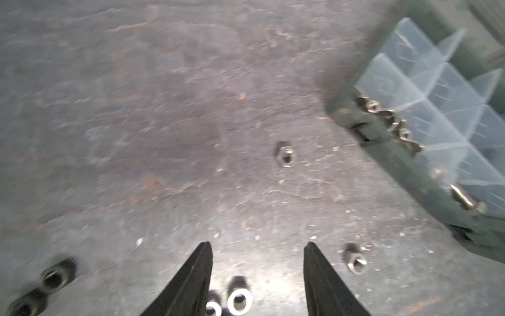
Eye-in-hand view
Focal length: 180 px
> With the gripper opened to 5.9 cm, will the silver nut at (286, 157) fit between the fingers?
Yes.
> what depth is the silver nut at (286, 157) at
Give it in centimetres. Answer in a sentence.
I'd estimate 21.9 cm.
